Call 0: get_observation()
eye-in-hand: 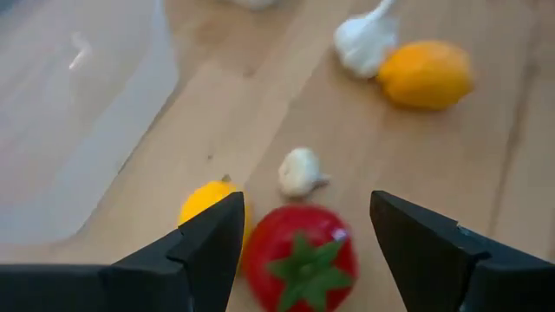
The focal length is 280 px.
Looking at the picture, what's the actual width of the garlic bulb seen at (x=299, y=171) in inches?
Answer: 1.4 inches
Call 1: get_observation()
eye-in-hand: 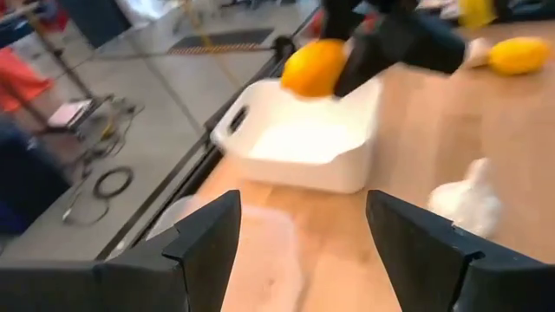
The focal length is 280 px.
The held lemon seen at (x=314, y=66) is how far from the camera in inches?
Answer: 10.3 inches
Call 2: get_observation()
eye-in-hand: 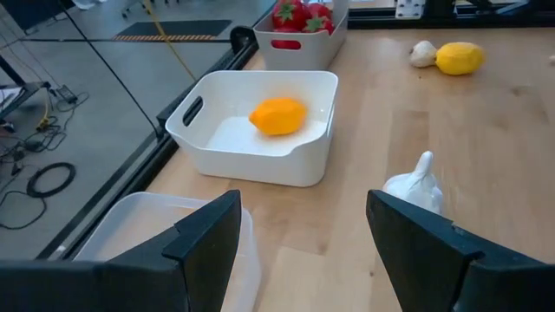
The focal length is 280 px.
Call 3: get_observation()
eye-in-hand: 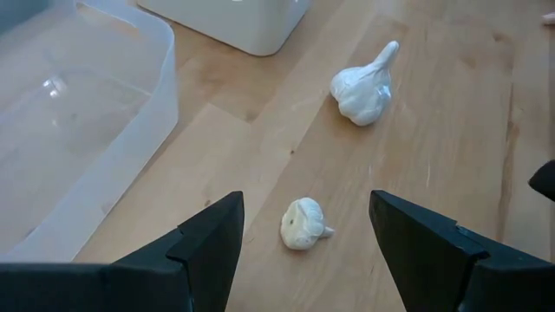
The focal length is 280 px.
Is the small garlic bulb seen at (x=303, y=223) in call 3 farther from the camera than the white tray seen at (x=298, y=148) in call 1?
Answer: no
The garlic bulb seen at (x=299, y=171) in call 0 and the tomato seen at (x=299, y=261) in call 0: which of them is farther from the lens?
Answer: the garlic bulb
